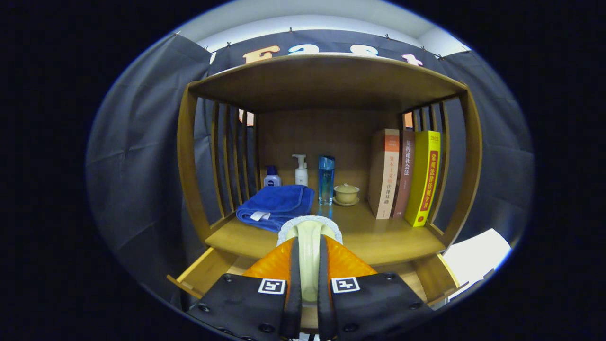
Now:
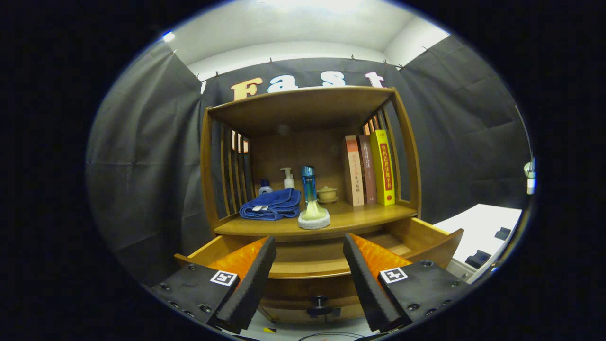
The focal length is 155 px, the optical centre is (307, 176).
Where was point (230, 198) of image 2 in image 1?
[225, 192]
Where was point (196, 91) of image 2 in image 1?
[204, 62]
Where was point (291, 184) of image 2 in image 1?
[304, 177]
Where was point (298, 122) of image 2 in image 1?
[322, 98]
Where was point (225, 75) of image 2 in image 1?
[237, 44]
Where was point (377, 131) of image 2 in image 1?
[430, 133]
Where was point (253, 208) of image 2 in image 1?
[251, 215]
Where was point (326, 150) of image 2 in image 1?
[354, 137]
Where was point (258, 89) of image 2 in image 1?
[275, 56]
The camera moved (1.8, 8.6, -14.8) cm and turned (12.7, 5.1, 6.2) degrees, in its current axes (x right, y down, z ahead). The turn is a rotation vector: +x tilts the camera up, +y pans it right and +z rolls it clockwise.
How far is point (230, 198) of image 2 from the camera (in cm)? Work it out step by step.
Match in image 1: (225, 192)
Lens distortion: too large to triangulate
Depth by eye ~ 49.6 cm
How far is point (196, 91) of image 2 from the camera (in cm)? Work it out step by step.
Match in image 1: (204, 62)
Lens distortion: too large to triangulate
Depth by eye ~ 96.2 cm
